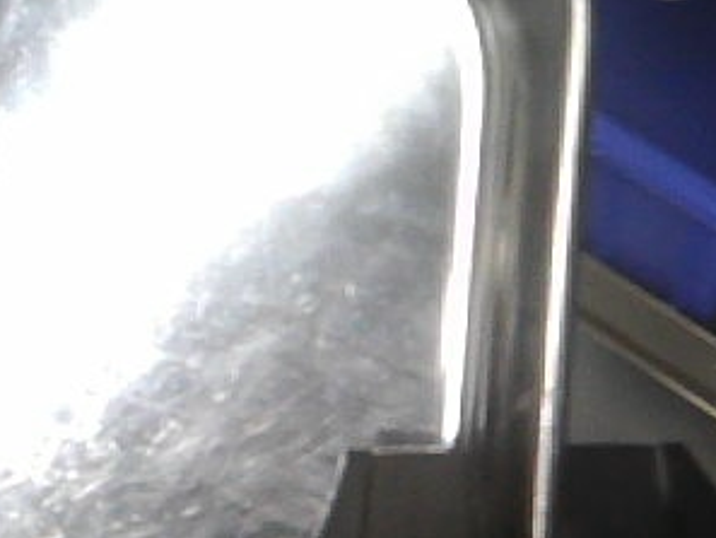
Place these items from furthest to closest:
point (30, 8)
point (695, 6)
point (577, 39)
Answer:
point (695, 6)
point (30, 8)
point (577, 39)

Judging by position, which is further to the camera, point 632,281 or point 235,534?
point 632,281

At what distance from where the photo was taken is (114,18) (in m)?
0.17

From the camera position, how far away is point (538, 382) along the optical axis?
12.0 cm

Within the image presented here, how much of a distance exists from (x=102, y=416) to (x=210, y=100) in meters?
0.04

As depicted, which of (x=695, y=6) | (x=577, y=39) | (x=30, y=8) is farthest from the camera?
(x=695, y=6)

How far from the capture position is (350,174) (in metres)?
0.16

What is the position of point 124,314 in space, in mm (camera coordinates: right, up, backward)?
(-30, -6, -161)

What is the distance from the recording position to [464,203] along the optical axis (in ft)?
0.53

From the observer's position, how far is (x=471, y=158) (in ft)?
0.53

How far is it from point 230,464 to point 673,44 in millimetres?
793

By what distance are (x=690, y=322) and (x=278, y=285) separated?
2.521 ft

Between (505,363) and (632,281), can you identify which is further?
(632,281)

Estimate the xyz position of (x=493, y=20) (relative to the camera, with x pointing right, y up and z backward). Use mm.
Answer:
(18, 34, -161)

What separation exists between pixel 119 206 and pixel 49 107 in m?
0.02

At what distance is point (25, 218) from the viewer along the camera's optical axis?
16.4 centimetres

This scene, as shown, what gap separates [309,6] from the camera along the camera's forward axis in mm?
163

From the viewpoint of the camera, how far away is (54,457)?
16.1cm

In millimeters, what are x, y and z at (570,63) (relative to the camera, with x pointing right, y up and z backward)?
(24, 23, -132)

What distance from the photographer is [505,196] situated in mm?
153

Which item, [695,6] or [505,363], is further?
[695,6]

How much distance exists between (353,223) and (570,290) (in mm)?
43
